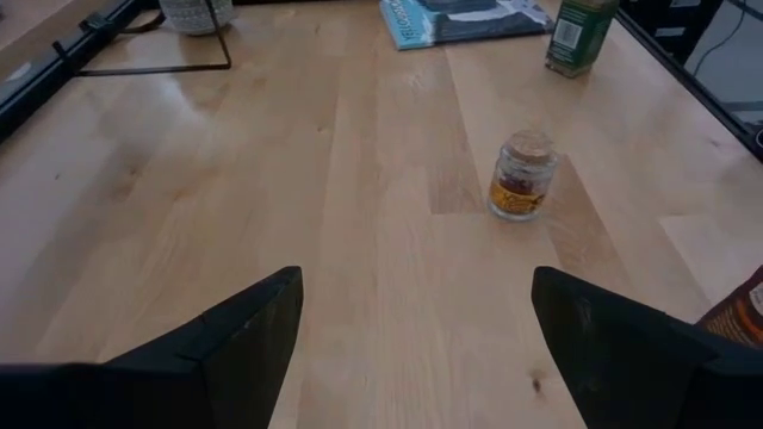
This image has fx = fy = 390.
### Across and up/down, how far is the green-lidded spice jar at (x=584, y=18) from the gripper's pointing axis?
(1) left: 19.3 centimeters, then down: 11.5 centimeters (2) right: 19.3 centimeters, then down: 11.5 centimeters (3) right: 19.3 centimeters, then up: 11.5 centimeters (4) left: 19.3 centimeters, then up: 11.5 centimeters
3

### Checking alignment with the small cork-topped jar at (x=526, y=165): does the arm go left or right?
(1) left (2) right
2

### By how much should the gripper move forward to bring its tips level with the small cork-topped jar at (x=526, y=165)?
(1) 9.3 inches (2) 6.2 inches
2

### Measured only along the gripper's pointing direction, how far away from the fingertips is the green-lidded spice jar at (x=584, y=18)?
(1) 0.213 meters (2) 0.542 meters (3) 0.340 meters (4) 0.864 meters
3

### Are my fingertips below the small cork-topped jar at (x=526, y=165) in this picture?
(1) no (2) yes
2

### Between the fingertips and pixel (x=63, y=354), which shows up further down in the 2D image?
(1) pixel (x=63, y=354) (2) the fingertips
1

